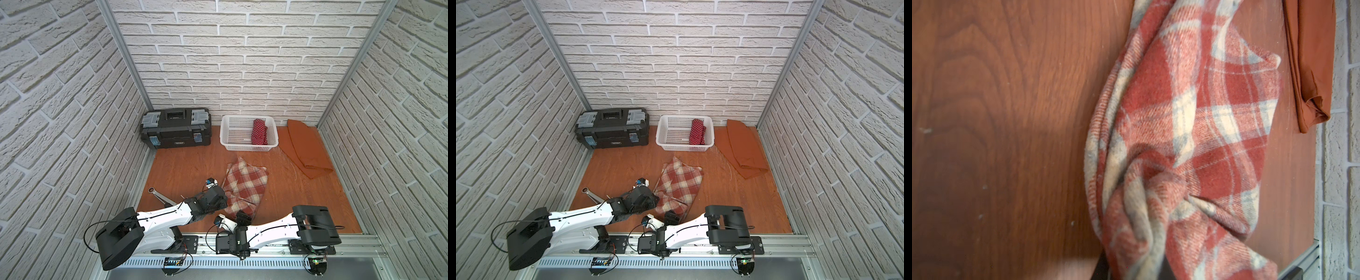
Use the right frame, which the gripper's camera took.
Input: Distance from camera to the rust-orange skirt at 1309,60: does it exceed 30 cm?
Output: yes
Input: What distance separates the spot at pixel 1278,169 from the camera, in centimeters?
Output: 30.2 cm
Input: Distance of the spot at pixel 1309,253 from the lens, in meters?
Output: 0.415 m
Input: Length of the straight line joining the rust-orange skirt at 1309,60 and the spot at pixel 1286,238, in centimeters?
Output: 37.2 cm
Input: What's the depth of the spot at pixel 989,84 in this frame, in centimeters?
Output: 8.6 cm
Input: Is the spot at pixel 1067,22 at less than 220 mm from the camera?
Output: yes
